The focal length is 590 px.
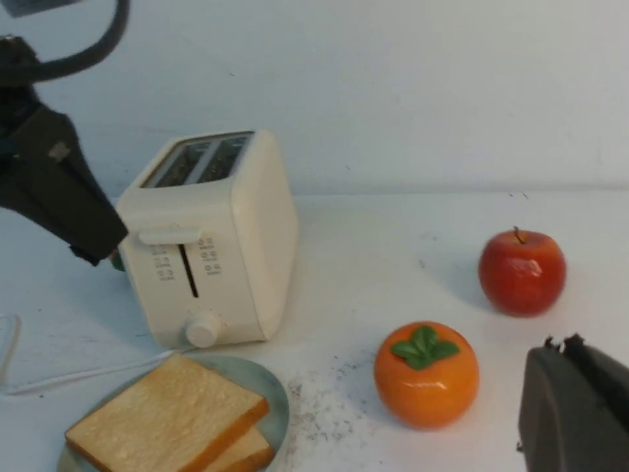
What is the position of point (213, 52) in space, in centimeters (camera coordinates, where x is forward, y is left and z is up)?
(88.9, 14.8, 27.1)

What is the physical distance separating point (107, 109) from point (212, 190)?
53.2cm

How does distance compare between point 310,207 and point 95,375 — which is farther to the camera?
point 310,207

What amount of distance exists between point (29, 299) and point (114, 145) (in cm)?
33.6

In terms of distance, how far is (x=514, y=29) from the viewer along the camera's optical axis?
2.519ft

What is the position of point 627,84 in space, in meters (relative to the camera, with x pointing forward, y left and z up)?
(0.761, -0.402, 0.194)

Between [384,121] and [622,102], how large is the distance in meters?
0.31

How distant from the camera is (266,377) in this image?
1.787ft

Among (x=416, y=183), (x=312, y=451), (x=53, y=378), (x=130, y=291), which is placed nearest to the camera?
(x=312, y=451)

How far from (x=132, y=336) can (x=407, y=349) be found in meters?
0.31

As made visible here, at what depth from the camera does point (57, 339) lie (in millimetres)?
664

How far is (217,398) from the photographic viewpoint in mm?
498

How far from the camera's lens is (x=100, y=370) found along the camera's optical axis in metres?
0.59

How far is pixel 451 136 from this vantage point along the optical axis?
85.9cm

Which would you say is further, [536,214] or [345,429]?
[536,214]

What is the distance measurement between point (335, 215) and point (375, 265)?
0.17 metres

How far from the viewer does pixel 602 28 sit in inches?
29.08

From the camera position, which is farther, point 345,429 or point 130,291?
point 130,291

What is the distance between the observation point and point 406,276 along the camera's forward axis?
0.70 m

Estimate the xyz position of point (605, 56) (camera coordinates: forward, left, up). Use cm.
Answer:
(75.3, -36.8, 22.8)

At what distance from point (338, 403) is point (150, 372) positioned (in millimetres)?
173

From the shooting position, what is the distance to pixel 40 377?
0.60 metres

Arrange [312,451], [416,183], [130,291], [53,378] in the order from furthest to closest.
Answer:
[416,183] → [130,291] → [53,378] → [312,451]
